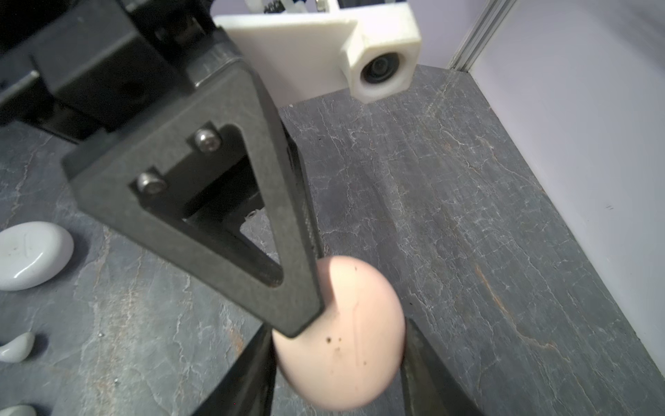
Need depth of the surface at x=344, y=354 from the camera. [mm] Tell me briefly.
From where the picture was taken, the surface at x=344, y=354 is about 77 millimetres away.

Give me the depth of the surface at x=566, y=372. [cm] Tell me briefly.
The surface at x=566, y=372 has a depth from the camera of 24.0 centimetres.

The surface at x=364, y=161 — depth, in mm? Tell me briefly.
From where the picture was taken, the surface at x=364, y=161 is about 324 millimetres away.

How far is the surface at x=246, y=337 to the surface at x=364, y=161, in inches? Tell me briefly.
Straight-line distance, the surface at x=246, y=337 to the surface at x=364, y=161: 9.2 inches.

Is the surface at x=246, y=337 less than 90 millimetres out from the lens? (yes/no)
no

